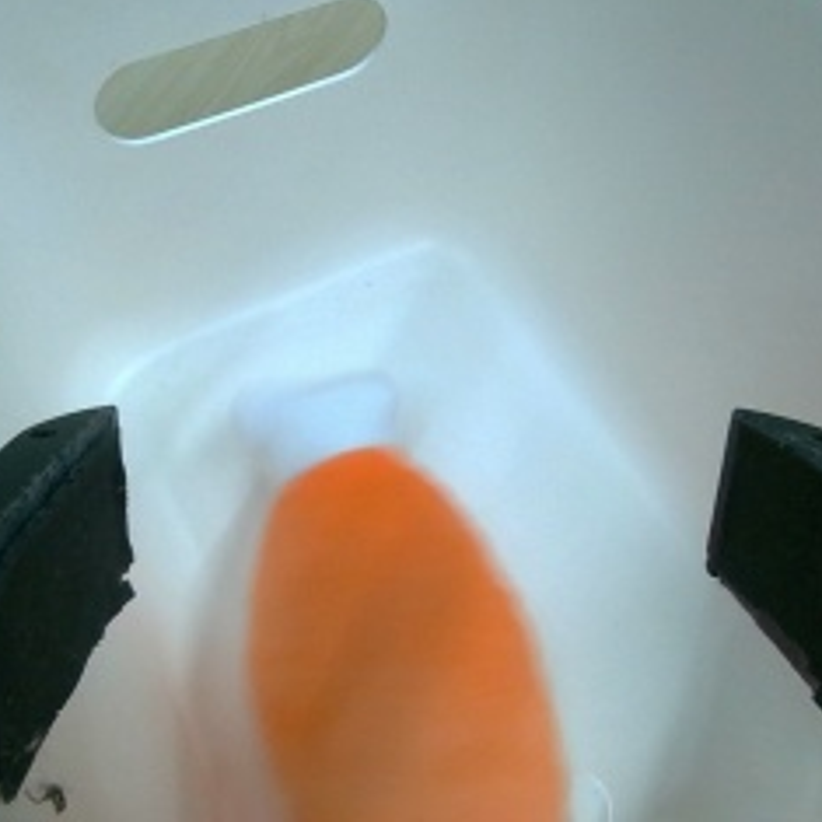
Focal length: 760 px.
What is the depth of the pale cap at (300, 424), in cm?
26.2
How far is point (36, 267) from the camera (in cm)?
20.9
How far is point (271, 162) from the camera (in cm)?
23.0
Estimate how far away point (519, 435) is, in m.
0.262
